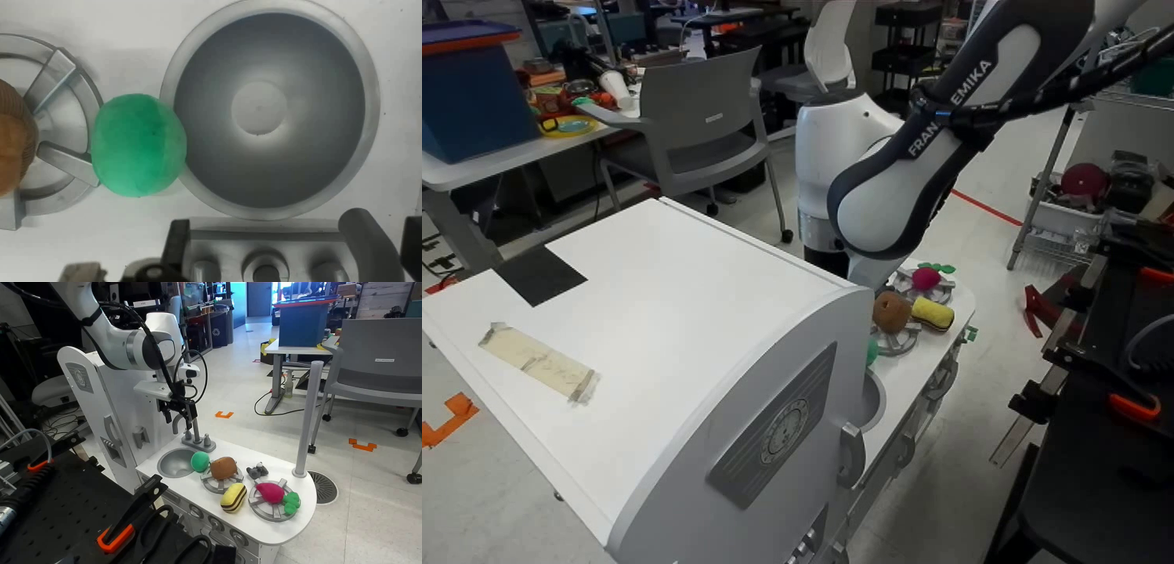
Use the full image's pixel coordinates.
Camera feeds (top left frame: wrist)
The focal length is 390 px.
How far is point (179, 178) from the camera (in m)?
0.32
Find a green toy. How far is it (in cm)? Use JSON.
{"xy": [139, 145], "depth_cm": 25.2}
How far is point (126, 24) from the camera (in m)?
0.29
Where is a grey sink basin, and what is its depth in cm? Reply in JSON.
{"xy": [369, 100], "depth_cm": 30.7}
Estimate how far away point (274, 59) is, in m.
0.32
